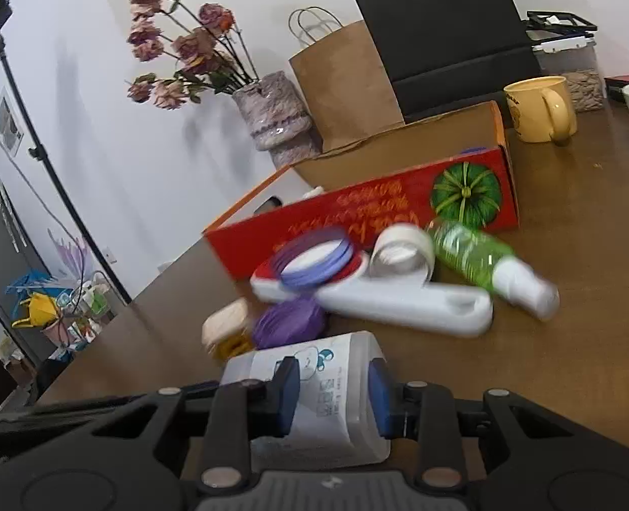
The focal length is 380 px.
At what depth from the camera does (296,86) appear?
79.3 centimetres

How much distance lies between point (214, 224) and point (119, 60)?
957 millimetres

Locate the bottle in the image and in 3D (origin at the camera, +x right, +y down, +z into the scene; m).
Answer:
[328, 399], at (0.005, 0.052, 0.129)

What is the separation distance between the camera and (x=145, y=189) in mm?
1262

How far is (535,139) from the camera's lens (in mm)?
424

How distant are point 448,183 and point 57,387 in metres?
0.584

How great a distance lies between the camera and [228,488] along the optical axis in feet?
0.170

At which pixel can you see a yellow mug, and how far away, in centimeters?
(542,110), 39.2 centimeters

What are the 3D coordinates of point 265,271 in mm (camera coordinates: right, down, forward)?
(-47, 15, 354)

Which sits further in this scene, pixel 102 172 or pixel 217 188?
pixel 102 172

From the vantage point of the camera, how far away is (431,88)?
0.572 m

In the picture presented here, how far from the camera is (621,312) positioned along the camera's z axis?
15.5 cm

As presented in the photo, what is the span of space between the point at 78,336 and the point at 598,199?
232.1 cm

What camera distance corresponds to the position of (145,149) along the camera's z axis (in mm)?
1144

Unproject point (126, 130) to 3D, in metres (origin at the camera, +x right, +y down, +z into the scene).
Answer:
(-0.653, -0.439, 1.137)

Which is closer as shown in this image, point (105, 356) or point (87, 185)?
point (105, 356)

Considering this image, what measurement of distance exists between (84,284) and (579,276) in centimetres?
203.6

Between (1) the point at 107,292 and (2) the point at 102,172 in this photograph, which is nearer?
(2) the point at 102,172

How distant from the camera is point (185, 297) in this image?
49.1cm
